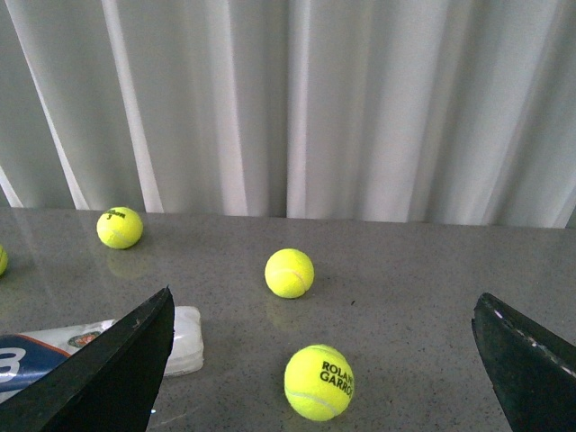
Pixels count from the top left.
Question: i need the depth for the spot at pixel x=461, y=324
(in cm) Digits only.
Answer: 46.3

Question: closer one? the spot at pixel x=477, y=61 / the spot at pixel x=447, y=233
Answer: spot at pixel x=477, y=61

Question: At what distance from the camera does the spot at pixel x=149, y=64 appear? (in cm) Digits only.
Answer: 57.8

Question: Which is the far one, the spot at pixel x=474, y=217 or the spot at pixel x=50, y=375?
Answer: spot at pixel x=474, y=217

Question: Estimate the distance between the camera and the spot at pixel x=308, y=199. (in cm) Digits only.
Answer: 67.9

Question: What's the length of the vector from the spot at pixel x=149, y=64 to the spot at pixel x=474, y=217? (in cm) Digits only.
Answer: 64.4

